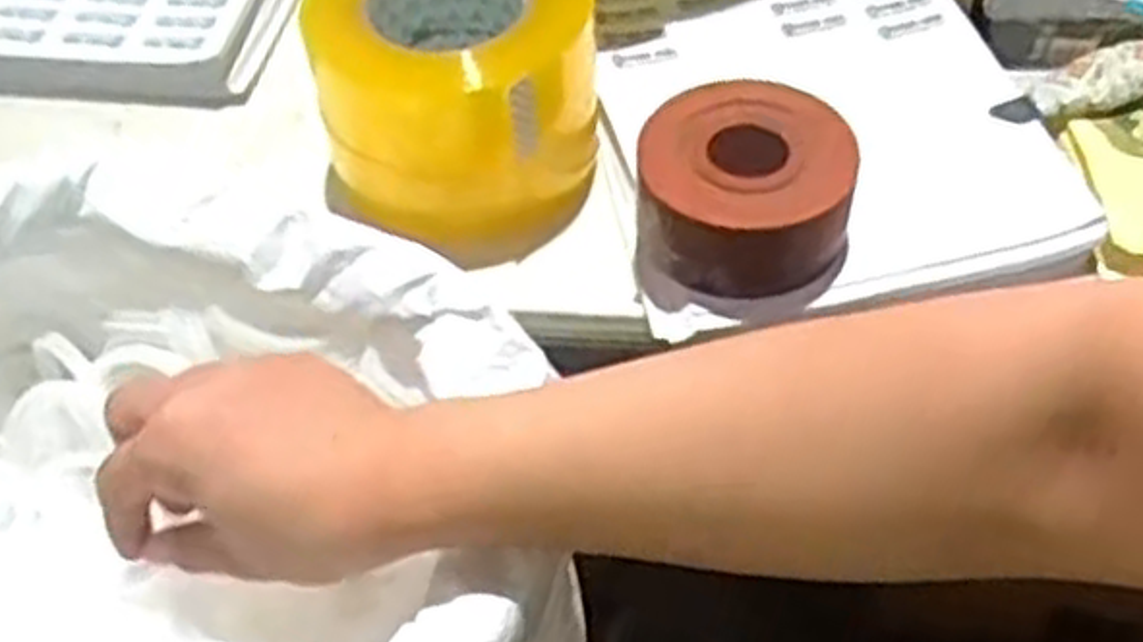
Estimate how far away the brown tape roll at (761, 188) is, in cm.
58.1
